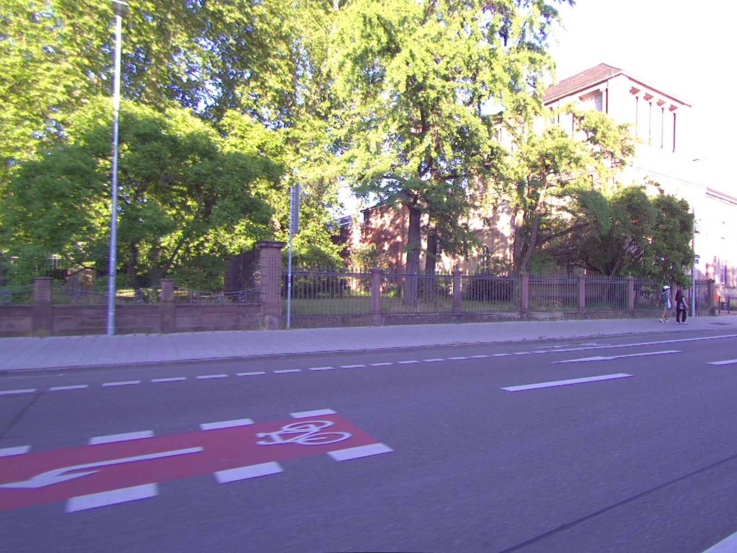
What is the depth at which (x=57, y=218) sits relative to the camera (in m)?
11.9

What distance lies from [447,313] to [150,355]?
11488mm

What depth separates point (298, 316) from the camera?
603 inches

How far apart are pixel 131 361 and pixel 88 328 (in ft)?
16.0

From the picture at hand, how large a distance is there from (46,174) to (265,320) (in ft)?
22.5

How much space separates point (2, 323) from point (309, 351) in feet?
26.6

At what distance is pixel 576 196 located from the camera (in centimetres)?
2038

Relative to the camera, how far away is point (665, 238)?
2315 cm

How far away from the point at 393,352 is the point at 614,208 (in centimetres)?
1639

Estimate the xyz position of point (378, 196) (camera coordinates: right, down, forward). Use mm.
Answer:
(405, -2918, 17157)

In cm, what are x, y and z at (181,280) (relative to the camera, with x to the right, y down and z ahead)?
(-653, 15, 1602)

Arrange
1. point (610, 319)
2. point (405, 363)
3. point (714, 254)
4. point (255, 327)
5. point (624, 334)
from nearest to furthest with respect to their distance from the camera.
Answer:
point (405, 363) → point (255, 327) → point (624, 334) → point (610, 319) → point (714, 254)

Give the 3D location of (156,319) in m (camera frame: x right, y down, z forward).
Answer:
(-6.17, 1.21, 13.38)

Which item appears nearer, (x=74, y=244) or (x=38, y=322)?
(x=38, y=322)

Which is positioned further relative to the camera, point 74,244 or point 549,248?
point 549,248

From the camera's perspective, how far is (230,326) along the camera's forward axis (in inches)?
562

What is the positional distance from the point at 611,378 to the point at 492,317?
455 inches

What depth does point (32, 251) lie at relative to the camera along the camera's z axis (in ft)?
47.5

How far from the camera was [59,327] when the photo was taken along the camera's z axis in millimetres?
12386

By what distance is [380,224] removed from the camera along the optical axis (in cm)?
4890

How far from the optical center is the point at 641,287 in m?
25.4

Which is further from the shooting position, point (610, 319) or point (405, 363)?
point (610, 319)

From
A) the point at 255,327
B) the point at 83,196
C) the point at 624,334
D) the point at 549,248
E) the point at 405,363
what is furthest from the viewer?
the point at 549,248
